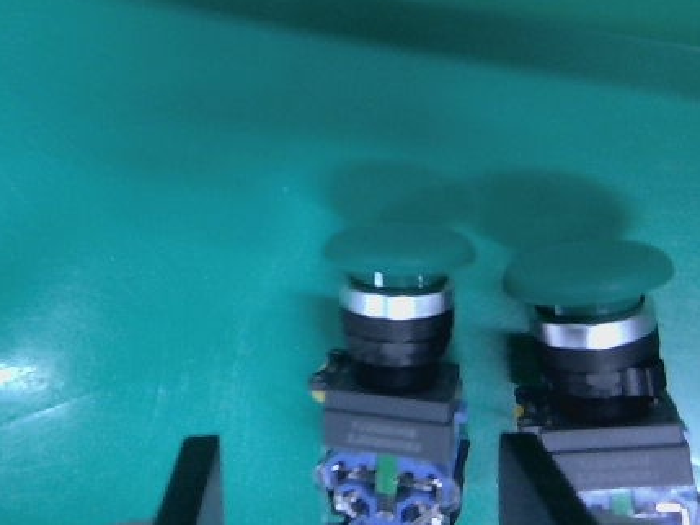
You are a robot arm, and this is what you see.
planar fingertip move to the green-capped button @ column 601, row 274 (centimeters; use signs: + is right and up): +5.7, +3.9
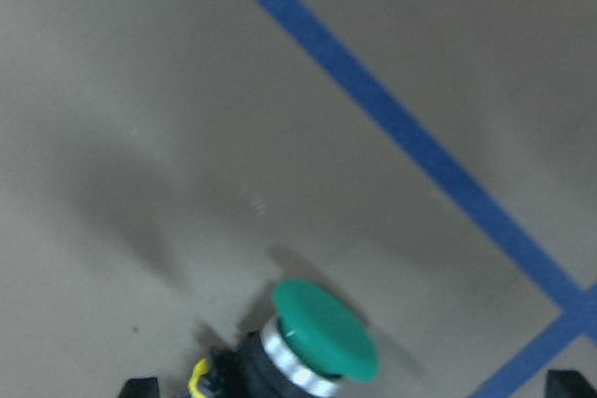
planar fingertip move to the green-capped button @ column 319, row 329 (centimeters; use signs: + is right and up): -0.6, +0.6
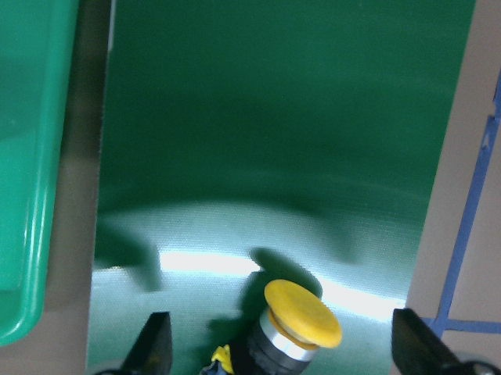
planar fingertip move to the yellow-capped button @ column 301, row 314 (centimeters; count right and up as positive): +1.0, +0.2
